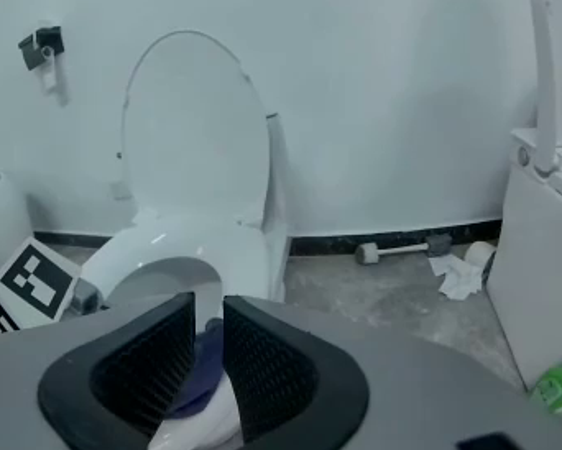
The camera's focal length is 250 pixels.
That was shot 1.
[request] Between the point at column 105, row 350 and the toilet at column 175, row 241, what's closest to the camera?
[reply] The point at column 105, row 350.
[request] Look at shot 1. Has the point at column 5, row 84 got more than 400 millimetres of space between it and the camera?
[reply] Yes.
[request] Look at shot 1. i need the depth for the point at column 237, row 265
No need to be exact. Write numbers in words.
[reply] Four hundred five millimetres.
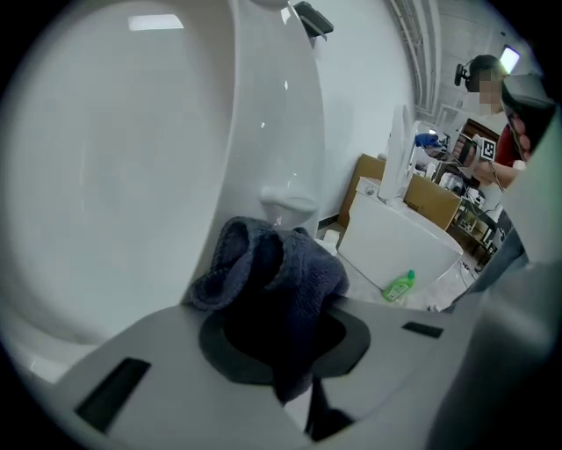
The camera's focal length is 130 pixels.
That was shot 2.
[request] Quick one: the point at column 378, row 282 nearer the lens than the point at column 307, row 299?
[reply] No.
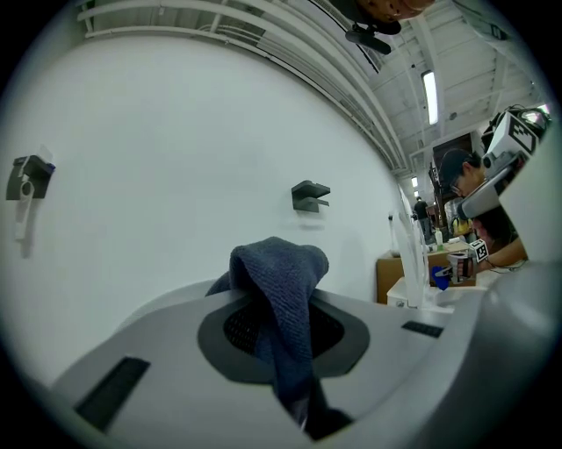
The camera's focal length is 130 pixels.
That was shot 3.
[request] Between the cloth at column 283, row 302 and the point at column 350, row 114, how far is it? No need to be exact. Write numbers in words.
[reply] Two thousand three hundred three millimetres.
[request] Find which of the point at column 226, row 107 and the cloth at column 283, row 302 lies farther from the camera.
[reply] The point at column 226, row 107.
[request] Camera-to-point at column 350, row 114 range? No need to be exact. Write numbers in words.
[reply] One thousand four hundred forty-eight millimetres.
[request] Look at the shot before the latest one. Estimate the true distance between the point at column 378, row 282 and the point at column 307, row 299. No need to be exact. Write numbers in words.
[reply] Eight hundred thirty-four millimetres.
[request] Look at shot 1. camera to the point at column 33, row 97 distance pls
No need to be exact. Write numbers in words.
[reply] Six hundred sixty-seven millimetres.
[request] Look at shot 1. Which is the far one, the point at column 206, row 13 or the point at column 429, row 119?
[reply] The point at column 429, row 119.
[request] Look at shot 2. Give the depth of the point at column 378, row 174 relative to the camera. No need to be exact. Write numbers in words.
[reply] Eight hundred forty-one millimetres.
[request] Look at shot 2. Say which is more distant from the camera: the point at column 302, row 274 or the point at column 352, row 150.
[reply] The point at column 352, row 150.
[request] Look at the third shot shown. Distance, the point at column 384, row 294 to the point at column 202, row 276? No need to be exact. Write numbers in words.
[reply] One thousand three hundred eleven millimetres.
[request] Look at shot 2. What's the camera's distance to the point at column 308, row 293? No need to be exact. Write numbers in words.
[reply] Seventy-seven millimetres.
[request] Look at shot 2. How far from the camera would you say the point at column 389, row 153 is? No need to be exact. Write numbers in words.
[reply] Four hundred seventy-five millimetres.
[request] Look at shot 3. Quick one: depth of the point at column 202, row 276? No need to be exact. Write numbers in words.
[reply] Three hundred seventeen millimetres.
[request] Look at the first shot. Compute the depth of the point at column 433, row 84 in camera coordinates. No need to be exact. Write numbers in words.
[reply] Six hundred seventy-nine millimetres.
